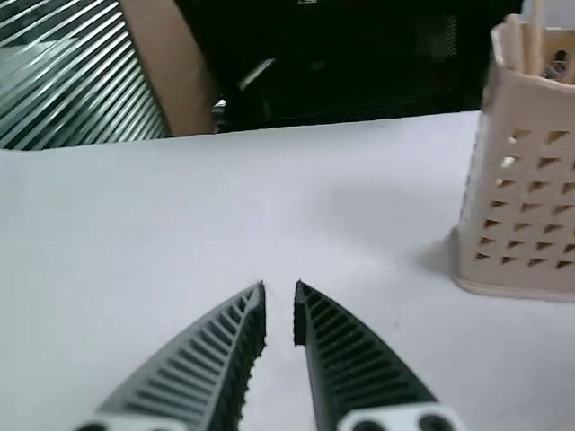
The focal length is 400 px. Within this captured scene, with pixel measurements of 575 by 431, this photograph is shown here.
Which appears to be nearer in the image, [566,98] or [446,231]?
[566,98]

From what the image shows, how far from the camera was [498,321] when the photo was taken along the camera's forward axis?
28.6 centimetres

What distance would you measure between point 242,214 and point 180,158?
15.1 cm

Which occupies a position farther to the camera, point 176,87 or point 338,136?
point 176,87

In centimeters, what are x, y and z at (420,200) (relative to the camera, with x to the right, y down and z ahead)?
(12.6, -1.6, 38.9)

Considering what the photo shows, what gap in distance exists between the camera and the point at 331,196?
16.29 inches

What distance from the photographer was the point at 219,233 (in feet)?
1.306

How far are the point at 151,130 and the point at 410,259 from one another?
1.108 m

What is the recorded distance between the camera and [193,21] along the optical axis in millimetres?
708

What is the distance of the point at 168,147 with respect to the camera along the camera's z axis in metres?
0.536

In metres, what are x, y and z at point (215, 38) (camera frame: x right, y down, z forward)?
(-0.129, -0.317, 0.721)

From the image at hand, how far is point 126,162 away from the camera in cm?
52.6

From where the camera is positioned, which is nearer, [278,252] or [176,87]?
[278,252]

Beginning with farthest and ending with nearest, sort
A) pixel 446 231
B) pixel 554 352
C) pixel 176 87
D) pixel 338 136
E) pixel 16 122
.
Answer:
1. pixel 176 87
2. pixel 16 122
3. pixel 338 136
4. pixel 446 231
5. pixel 554 352

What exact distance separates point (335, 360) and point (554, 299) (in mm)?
265

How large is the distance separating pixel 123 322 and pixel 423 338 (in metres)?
0.236

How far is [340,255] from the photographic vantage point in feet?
1.158

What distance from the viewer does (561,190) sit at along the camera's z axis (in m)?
0.236

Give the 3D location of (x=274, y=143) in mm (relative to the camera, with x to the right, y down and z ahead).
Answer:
(-17, -92, 505)

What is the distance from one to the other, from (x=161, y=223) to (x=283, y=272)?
0.506 ft

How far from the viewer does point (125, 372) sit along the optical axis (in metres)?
0.302

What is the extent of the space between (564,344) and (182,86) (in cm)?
133.0

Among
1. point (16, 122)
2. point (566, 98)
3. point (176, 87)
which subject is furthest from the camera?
point (176, 87)
